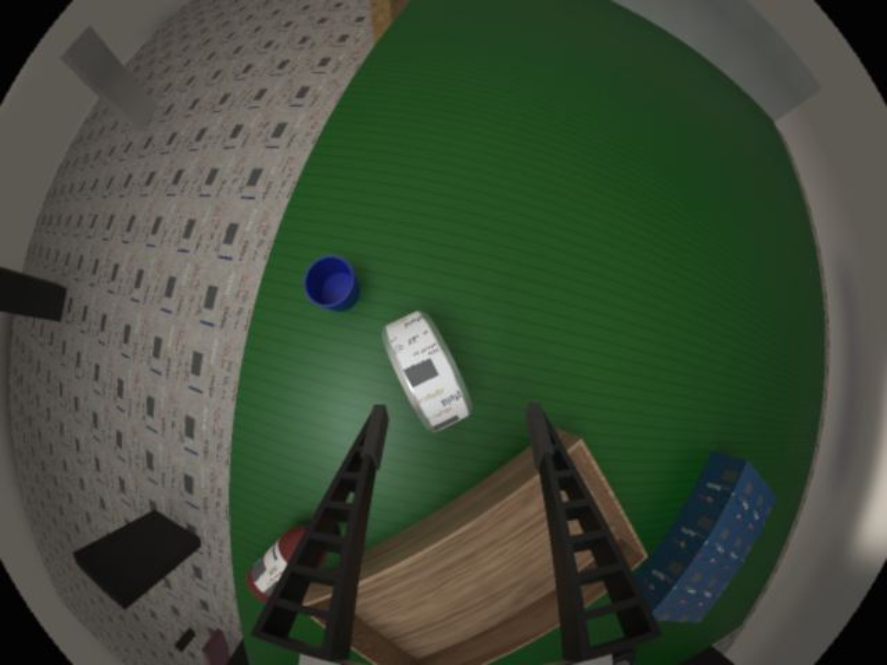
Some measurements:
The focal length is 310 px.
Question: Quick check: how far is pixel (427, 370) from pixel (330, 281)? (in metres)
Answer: 0.14

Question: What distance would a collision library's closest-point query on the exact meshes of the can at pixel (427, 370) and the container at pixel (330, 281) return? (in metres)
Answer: 0.04

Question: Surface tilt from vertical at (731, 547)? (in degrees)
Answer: 90

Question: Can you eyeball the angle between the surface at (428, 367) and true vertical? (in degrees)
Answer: 86

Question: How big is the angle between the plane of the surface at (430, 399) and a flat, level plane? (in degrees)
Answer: 21

